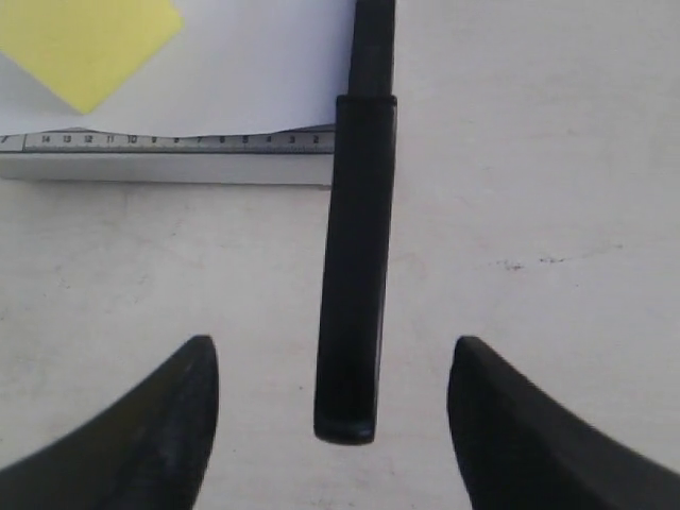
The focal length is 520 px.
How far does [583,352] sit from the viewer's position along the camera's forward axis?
21.6 cm

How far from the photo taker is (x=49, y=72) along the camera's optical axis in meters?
0.21

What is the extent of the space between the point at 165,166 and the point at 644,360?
8.51 inches

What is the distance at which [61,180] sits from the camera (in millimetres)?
261

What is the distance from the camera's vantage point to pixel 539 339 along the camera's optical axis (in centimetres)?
22.0

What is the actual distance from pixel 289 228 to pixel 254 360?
6.2 centimetres

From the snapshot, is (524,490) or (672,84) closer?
(524,490)

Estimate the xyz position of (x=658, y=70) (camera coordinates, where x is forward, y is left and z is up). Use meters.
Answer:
(0.241, -0.147, 0.071)

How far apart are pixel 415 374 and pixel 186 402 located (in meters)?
0.14

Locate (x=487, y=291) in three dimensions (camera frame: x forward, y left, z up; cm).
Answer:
(22.8, -6.6, -2.9)

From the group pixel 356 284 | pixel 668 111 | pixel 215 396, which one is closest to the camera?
pixel 215 396

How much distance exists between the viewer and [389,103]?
0.16 metres

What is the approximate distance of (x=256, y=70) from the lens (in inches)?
8.81

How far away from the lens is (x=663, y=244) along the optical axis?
0.730ft

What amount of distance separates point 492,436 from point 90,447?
0.07m

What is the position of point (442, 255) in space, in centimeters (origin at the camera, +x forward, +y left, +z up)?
(23.4, -4.8, -1.3)

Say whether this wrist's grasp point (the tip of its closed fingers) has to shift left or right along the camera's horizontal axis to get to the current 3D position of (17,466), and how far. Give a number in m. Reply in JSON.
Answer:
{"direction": "left", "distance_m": 0.041}

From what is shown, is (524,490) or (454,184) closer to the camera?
(524,490)

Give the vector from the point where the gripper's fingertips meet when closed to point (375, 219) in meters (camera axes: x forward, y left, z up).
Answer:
(0.029, -0.012, 0.036)

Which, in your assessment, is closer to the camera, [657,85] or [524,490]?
[524,490]

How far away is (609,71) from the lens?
24.5 centimetres

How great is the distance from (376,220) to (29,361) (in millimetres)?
195

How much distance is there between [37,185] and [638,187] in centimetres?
28.6

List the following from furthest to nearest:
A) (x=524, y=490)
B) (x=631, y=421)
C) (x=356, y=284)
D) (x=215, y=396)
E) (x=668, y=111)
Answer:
(x=668, y=111) > (x=631, y=421) > (x=356, y=284) > (x=215, y=396) > (x=524, y=490)

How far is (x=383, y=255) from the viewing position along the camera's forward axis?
14.8 centimetres

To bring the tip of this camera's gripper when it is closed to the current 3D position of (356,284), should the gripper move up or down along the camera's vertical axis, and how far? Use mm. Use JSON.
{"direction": "up", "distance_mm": 18}

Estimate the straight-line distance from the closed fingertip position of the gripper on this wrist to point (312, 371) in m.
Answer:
0.11
